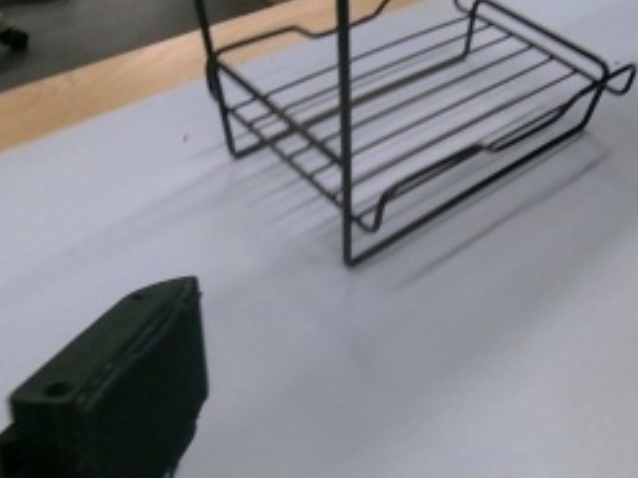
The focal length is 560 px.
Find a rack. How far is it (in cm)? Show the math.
Location: (404, 122)
Opposite edges: (220, 112), (587, 119)
Span in the image = √((587 − 220)² + (119 − 112)²) = 367 px
Physical span ≈ 23.4 cm
Distance = focal length × physical span ÷ span in the image = 560 × 23.4 ÷ 367 = 35.7 cm
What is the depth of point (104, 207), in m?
0.291
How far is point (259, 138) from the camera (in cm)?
32.4
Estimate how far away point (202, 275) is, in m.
0.266
